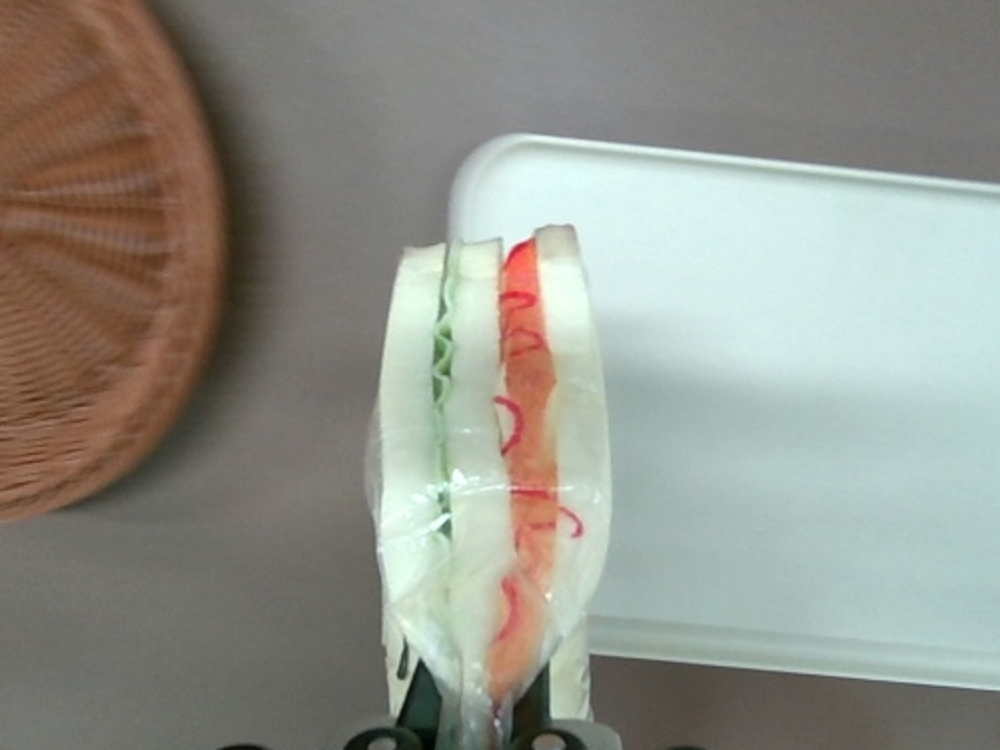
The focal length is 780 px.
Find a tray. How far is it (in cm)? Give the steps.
Pixel: (893, 387)
Endpoints: (782, 669), (831, 168)
Span in pixels = sqrt((831 - 782)^2 + (669 - 168)^2) = 503 px
Real span ≈ 26.9 cm
Depth = focal length * real span / span in pixels = 780 * 26.9 / 503 = 41.7 cm
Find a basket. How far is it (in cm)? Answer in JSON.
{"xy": [64, 232], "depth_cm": 36.5}
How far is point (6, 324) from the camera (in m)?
0.38
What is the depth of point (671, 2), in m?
0.35
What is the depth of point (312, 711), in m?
0.46
